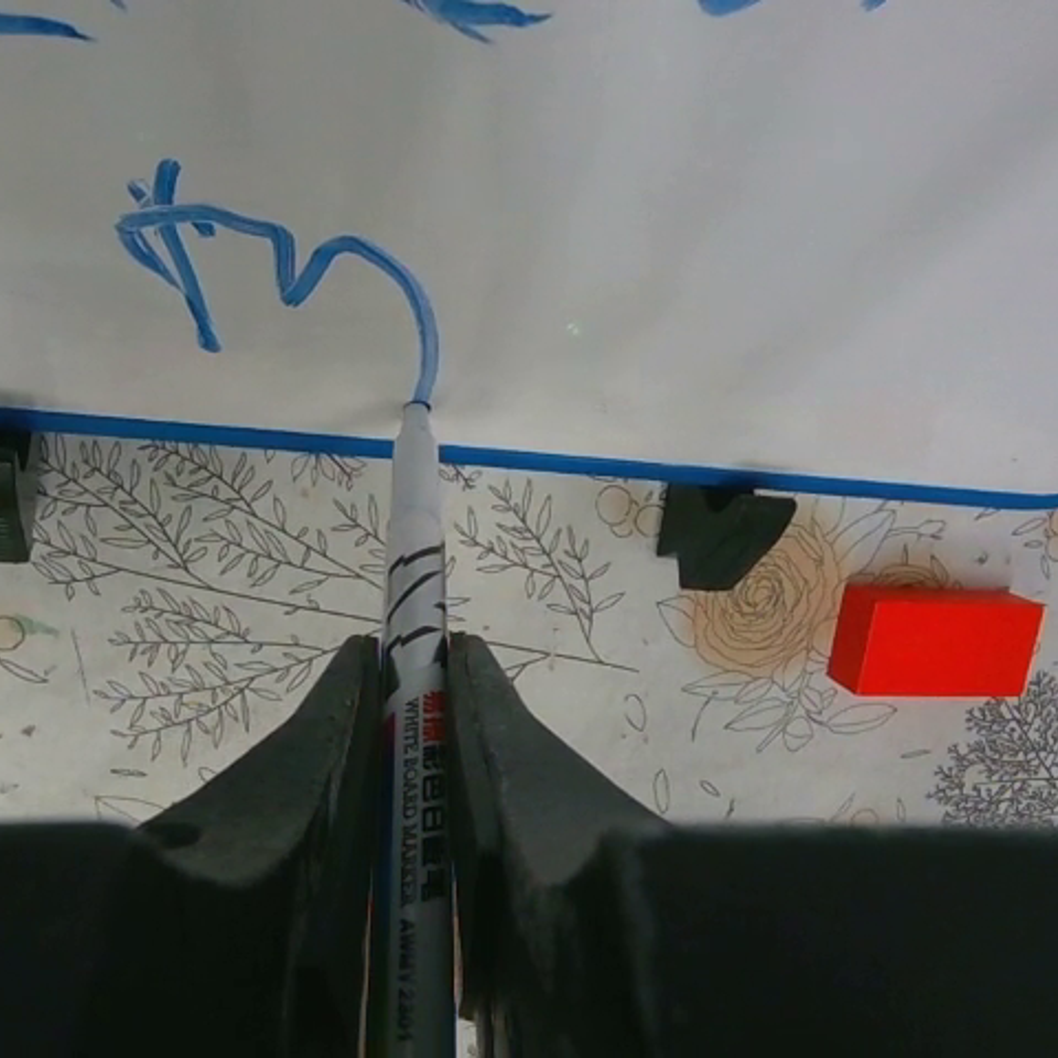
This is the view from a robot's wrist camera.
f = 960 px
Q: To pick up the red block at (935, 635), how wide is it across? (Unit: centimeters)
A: 2.9cm.
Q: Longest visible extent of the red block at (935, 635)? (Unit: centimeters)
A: 5.4cm.
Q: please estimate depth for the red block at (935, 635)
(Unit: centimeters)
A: 23.7cm.
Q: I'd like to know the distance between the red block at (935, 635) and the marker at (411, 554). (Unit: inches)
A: 6.2in.
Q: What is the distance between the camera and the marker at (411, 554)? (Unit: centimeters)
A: 15.1cm.
